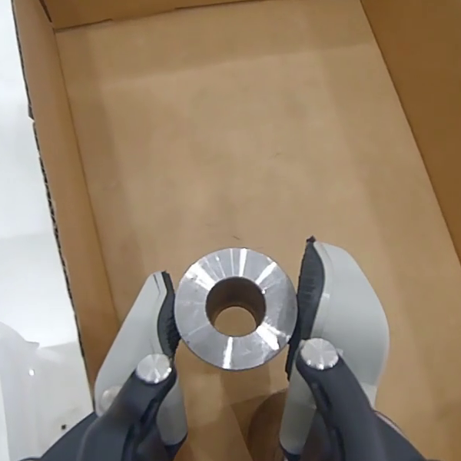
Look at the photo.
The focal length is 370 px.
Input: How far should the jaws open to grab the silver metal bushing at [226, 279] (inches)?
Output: 1.4 inches.
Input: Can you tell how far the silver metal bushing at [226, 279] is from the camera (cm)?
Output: 11.5 centimeters.
